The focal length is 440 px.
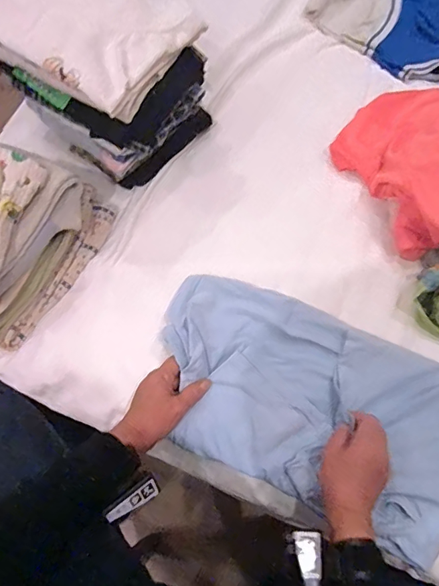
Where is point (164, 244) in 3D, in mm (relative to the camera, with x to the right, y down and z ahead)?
(-82, -70, 670)

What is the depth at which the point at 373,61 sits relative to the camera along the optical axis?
0.804 m

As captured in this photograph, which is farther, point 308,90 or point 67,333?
point 308,90

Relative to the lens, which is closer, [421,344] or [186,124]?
[421,344]

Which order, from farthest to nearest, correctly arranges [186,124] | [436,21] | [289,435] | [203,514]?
1. [203,514]
2. [436,21]
3. [186,124]
4. [289,435]

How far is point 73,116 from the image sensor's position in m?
0.643

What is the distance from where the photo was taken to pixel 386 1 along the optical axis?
85.8 cm

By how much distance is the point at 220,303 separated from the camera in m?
0.596

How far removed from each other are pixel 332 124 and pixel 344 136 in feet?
0.159

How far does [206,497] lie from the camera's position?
0.974m

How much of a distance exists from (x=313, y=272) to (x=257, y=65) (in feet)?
1.365

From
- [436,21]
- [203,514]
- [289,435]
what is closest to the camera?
[289,435]

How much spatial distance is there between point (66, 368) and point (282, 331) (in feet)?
0.980

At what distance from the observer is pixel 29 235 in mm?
602

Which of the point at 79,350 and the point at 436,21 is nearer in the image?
the point at 79,350

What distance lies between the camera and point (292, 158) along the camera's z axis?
0.731 m

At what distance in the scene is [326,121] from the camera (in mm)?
759

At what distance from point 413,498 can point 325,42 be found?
0.771 m

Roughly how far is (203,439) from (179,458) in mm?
52

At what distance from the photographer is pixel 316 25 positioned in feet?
2.738

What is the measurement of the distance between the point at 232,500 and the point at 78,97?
84.9 centimetres

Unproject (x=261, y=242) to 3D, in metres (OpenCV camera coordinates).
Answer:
(0.065, -0.074, 0.672)

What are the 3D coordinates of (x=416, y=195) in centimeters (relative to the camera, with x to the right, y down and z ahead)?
(27.1, -13.2, 59.8)
